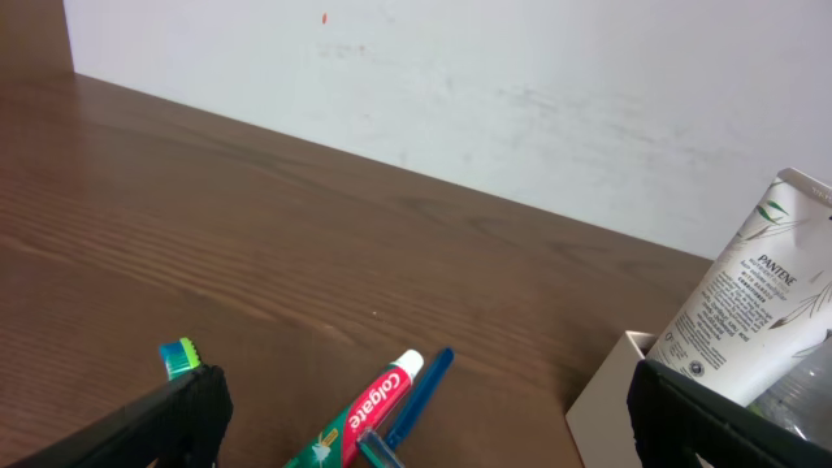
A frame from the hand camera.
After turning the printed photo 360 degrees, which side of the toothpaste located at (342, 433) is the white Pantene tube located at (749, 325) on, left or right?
right
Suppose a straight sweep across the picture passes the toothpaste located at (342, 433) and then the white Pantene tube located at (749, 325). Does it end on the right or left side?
right
